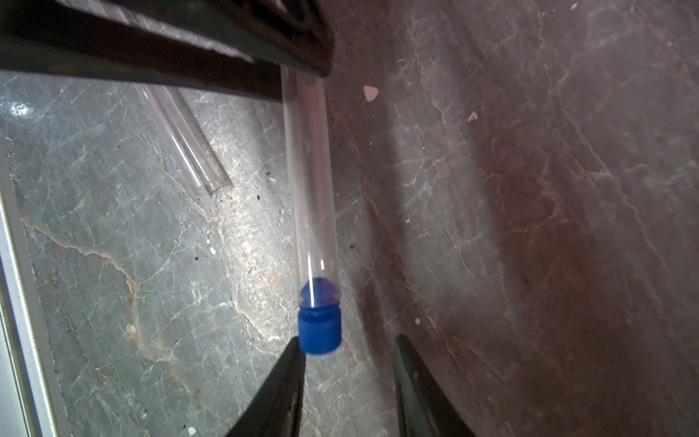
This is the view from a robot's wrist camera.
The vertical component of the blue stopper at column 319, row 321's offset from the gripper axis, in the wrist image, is 2.3 cm up.
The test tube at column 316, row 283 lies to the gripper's left.
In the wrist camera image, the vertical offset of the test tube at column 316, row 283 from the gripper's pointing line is 3.1 cm up.
